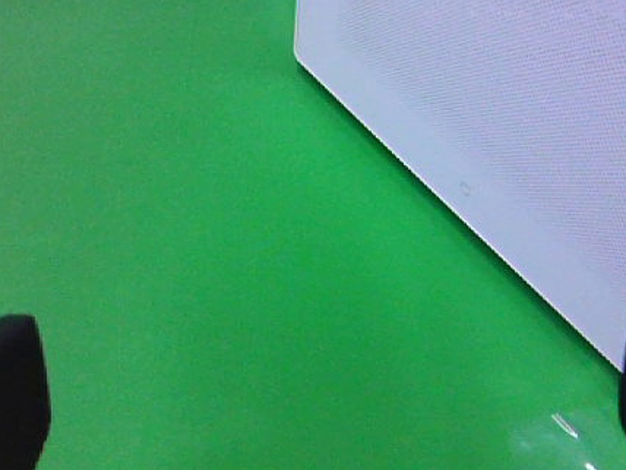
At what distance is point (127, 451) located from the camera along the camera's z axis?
37.3 cm

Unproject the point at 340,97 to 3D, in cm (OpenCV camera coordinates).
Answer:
(2.0, -10.0, 51.8)

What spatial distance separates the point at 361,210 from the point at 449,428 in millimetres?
151

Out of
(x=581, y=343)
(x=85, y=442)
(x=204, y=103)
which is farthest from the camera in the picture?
(x=204, y=103)

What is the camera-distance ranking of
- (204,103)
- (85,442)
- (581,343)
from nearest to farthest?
(85,442)
(581,343)
(204,103)

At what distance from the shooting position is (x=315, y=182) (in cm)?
48.6

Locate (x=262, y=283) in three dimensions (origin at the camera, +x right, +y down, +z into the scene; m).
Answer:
(-0.030, 0.029, 0.435)

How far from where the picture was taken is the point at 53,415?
1.254ft

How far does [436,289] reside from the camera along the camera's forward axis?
439 mm

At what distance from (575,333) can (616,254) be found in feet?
0.259

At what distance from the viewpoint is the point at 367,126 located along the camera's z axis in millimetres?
507

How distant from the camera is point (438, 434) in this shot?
0.384 m

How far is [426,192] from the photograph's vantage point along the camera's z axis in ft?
1.595

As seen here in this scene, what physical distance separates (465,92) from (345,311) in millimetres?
143

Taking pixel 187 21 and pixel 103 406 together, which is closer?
pixel 103 406

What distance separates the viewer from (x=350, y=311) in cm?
42.6

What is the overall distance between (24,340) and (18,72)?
0.478 meters

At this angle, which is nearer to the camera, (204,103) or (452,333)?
(452,333)

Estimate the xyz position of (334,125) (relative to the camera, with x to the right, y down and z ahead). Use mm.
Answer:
(15, -80, 520)

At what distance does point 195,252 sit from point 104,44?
0.216m

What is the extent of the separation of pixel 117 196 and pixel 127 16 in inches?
7.62

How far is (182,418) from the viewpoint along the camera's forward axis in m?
0.384
